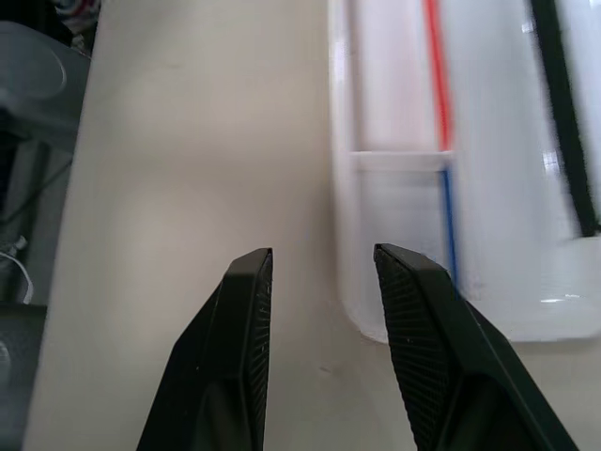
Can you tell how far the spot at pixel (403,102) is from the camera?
About 0.165m
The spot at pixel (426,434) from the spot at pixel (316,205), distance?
About 0.100m
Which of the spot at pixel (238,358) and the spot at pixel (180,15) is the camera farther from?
The spot at pixel (180,15)
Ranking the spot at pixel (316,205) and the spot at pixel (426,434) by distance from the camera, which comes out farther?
The spot at pixel (316,205)
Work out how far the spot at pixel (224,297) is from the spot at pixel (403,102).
About 0.132m
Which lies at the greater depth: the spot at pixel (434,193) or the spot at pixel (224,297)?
The spot at pixel (434,193)
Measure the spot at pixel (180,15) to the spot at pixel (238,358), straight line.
About 0.181m
